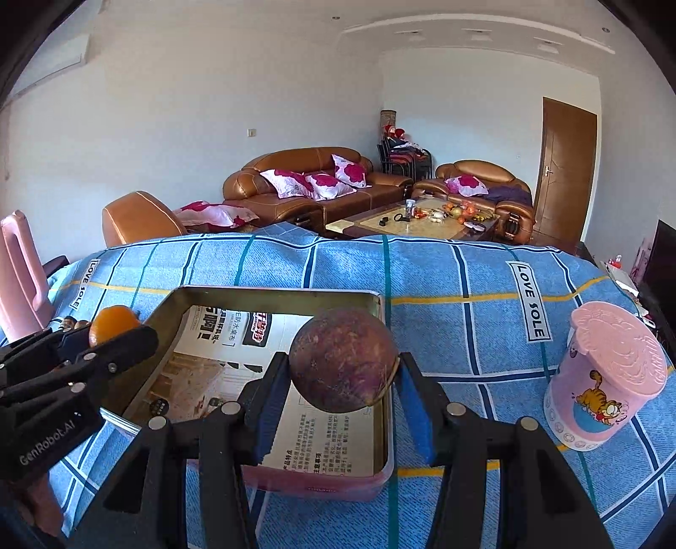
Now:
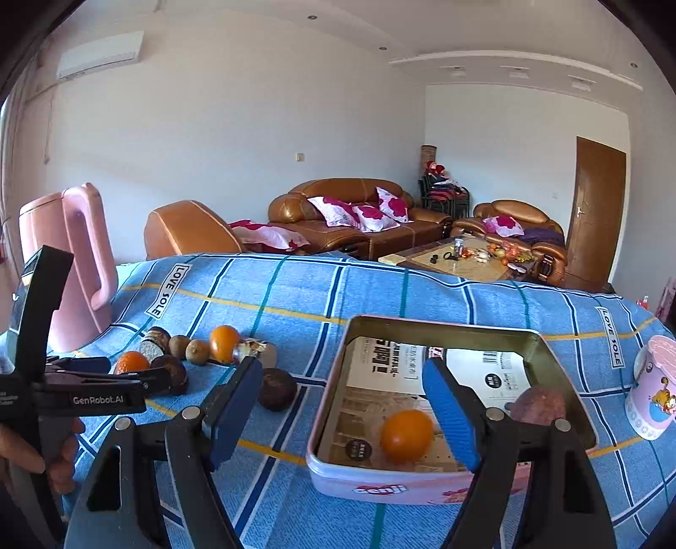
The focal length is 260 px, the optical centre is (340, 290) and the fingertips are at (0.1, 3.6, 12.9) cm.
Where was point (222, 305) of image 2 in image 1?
[114, 291]
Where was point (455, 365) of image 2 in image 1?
[278, 333]
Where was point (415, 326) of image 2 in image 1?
[231, 293]
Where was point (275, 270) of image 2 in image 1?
[150, 254]
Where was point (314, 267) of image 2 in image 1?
[177, 246]
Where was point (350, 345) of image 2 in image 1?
[186, 313]
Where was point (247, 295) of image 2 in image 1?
[130, 279]
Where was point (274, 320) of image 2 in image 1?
[144, 299]
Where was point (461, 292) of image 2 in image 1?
[308, 252]
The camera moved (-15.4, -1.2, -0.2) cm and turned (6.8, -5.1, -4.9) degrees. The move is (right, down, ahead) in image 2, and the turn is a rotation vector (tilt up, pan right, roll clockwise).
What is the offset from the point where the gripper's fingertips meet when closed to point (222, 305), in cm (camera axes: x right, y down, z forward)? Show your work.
Match in image 1: (114, 291)
Lens distortion: too large to triangulate
Depth: about 29.8 cm
Right of the camera: about -14.7 cm
Down from the camera: about 1.8 cm
Offset = (right, down, depth) - fingertips = (-14.7, 1.8, 29.8) - (0.1, 3.6, 12.9) = (-14.8, -1.8, 16.9) cm
Would the fingertips close on that exact spot? no
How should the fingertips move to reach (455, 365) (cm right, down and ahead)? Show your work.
Match in image 1: (278, 333)
Lens distortion: too large to triangulate
Depth: about 23.2 cm
Right of the camera: about 11.4 cm
Down from the camera: about 7.4 cm
Offset = (right, down, depth) - fingertips = (11.4, 7.4, 23.2) - (0.1, 3.6, 12.9) = (11.3, 3.8, 10.3) cm
Would the fingertips close on that exact spot? no
